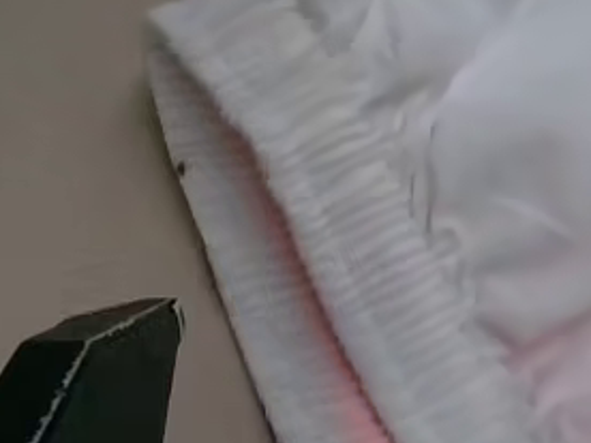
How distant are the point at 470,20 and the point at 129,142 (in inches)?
3.09

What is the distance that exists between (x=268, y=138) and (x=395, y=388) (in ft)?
0.16

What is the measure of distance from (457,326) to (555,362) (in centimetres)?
2.7

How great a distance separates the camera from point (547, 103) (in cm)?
17.6

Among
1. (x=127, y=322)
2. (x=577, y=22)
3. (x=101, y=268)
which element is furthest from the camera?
(x=577, y=22)

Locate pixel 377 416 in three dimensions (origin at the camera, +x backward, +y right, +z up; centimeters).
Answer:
(-14.7, 1.5, -3.4)

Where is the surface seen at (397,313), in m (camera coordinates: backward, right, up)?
(-0.149, 0.018, -0.016)

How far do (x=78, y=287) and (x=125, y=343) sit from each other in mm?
62

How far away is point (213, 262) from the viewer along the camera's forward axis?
15.0 cm

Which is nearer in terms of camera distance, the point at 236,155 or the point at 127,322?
the point at 127,322

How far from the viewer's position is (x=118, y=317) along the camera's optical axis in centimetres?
9.1

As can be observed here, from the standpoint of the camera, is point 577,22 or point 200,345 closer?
point 200,345

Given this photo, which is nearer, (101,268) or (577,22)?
(101,268)

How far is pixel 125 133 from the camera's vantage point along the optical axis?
0.509 ft

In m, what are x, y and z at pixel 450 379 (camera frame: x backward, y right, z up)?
(-0.148, 0.028, -0.028)

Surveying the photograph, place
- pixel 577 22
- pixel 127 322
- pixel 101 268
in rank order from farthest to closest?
pixel 577 22
pixel 101 268
pixel 127 322

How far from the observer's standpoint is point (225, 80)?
0.15m

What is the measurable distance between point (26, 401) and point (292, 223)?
3.36 inches

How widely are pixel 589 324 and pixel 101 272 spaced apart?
9.5 cm

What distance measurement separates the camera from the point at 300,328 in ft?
0.49

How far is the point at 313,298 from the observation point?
152 millimetres

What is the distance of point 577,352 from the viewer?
16.4 centimetres

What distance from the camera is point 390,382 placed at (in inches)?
5.81
